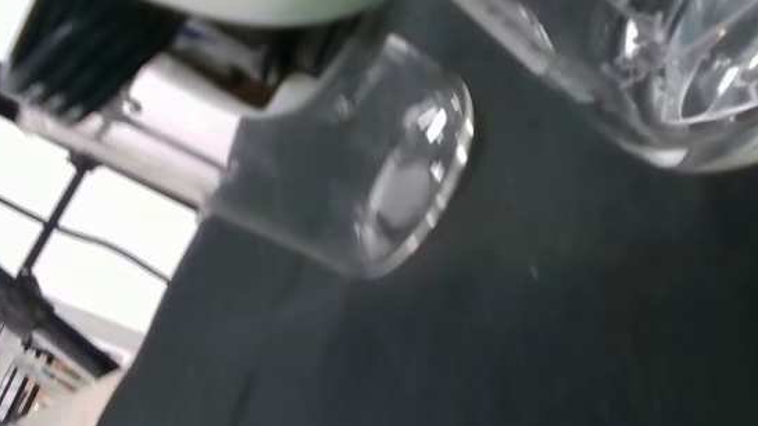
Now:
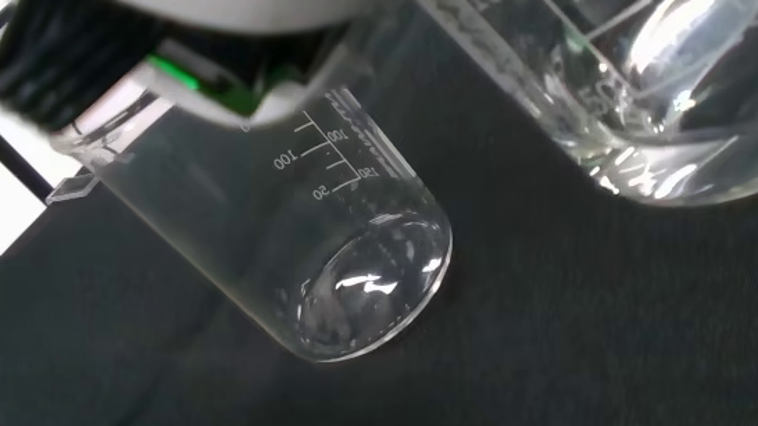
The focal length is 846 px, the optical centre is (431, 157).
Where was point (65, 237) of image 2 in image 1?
[206, 246]
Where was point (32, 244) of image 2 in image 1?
[186, 263]
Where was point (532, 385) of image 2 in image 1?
[546, 215]
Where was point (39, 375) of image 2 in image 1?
[192, 372]
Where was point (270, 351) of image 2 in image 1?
[341, 280]
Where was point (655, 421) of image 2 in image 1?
[661, 200]
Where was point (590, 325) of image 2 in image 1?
[594, 129]
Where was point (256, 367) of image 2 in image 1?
[331, 298]
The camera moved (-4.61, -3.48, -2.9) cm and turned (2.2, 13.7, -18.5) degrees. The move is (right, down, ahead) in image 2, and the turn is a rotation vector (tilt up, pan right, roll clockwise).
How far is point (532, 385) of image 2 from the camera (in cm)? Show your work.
Same point in image 1: (546, 215)
Lens distortion: small
With the camera's turn undone = (546, 215) rotated by (-2.2, -13.7, 18.5) degrees = (316, 248)
Shift in x = 316 - 532 = -216 px
Pixels from centre = 316 - 431 = -115 px
Depth = (focal length * move right - pixels from centre * move ahead) / shift = (846 * (-4.61) - (-115) * (-2.9)) / (-216) = (-3900.06 - 333.5) / (-216) = -4233.56 / (-216) = 19.6 cm
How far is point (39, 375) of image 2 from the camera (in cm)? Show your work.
Same point in image 1: (192, 372)
Lens distortion: small
With the camera's turn undone = (192, 372) rotated by (-2.2, -13.7, 18.5) degrees = (-119, 300)
Shift in x = -119 - 39 = -158 px
Pixels from centre = -119 - 431 = -550 px
Depth = (focal length * move right - pixels from centre * move ahead) / shift = (846 * (-4.61) - (-550) * (-2.9)) / (-158) = (-3900.06 - 1595) / (-158) = -5495.06 / (-158) = 34.8 cm
